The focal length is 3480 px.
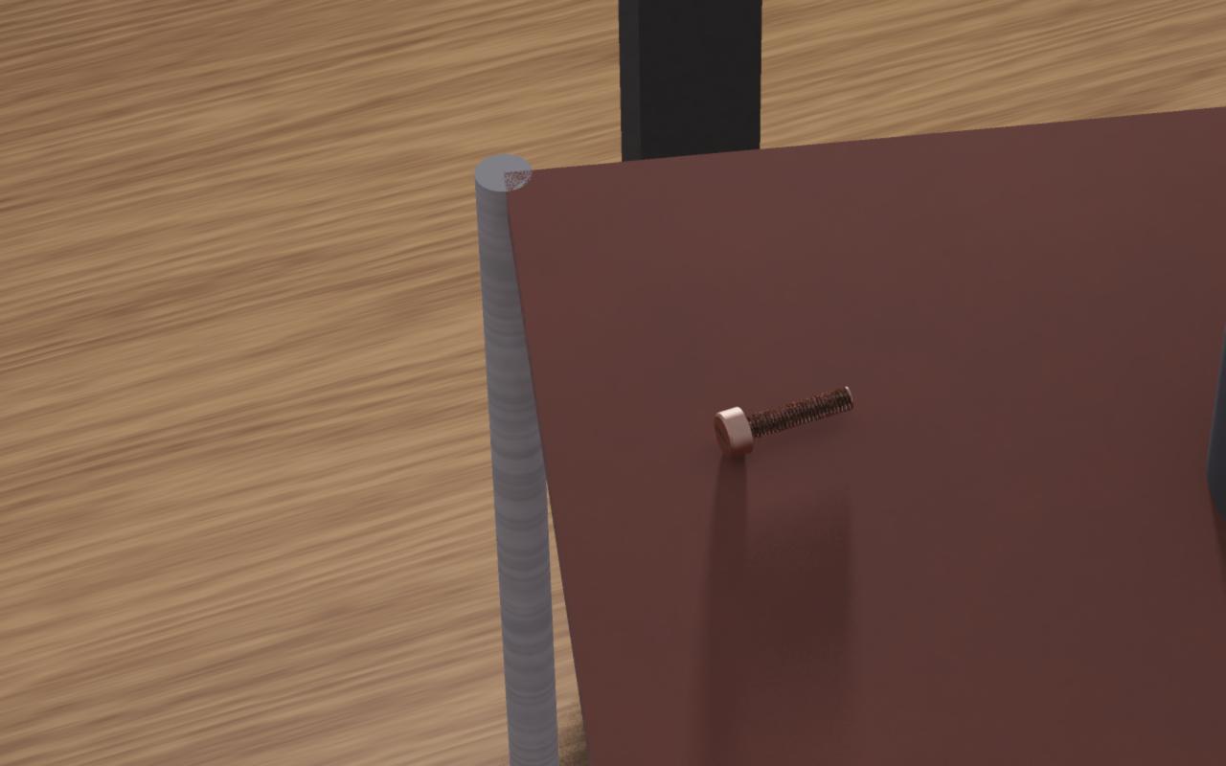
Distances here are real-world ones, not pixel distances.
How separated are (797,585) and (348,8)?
8.030 ft

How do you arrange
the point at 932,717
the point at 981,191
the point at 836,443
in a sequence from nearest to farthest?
the point at 932,717 → the point at 836,443 → the point at 981,191

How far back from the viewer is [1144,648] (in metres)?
0.65

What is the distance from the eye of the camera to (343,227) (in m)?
2.86

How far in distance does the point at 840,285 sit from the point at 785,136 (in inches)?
87.16

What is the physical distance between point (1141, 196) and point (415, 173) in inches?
85.85

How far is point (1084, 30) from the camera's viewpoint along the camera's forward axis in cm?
302.8

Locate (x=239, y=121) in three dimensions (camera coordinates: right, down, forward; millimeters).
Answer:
(-317, -223, 2959)

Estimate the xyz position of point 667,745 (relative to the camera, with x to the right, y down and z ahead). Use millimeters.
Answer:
(10, 66, 637)

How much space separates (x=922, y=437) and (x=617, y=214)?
9.2 centimetres

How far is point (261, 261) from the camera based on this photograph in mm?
2828

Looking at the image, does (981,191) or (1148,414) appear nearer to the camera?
(1148,414)

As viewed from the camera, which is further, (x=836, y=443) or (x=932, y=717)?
(x=836, y=443)

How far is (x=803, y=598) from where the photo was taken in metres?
0.66

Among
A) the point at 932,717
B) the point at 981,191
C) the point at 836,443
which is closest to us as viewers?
the point at 932,717

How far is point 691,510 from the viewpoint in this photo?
2.233ft

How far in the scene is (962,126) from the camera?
2.94m

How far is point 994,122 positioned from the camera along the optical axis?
9.645 feet

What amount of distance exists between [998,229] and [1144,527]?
0.09 metres

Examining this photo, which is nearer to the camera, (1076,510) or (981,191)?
(1076,510)

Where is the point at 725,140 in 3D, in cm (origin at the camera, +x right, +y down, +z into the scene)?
(7.0, -15.2, 217.7)

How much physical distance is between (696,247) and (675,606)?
10.3 centimetres

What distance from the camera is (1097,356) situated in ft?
2.33
